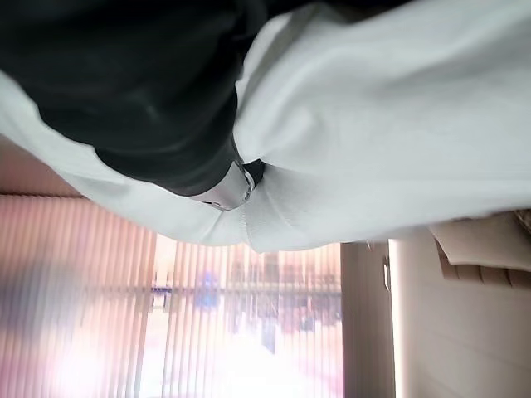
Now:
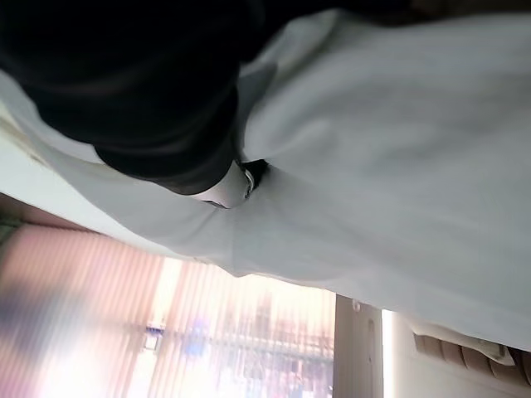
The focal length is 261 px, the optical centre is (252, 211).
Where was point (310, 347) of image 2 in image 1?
[318, 285]
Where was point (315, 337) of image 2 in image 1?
[322, 276]
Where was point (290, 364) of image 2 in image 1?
[301, 301]
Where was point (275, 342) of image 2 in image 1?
[284, 285]
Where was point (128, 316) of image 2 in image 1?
[129, 280]
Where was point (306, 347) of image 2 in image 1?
[314, 285]
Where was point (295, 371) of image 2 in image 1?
[306, 305]
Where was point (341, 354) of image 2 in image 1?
[348, 287]
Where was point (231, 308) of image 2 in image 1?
[239, 259]
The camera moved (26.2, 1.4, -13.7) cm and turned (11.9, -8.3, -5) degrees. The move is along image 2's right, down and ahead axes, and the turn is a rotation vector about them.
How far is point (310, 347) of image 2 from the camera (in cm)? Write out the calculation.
Same point in image 1: (318, 285)
Lens distortion: small
With the camera's turn undone = (318, 285) rotated by (-11.9, 8.3, 5) degrees = (358, 362)
Shift in x = 358 - 310 = 48 px
Pixels from centre = 358 - 252 = 106 px
Depth = (focal length * move right - pixels from centre * move ahead) / shift = (261 * 26.2 - 106 * (-13.7)) / 48 = (6838.2 - (-1452.2)) / 48 = 8290.4 / 48 = 172.7 cm
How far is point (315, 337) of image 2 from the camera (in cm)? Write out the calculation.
Same point in image 1: (322, 276)
Lens distortion: small
With the camera's turn undone = (322, 276) rotated by (-11.9, 8.3, 5) degrees = (363, 352)
Shift in x = 363 - 315 = 48 px
Pixels from centre = 363 - 252 = 111 px
Depth = (focal length * move right - pixels from centre * move ahead) / shift = (261 * 26.2 - 111 * (-13.7)) / 48 = (6838.2 - (-1520.7)) / 48 = 8358.9 / 48 = 174.1 cm
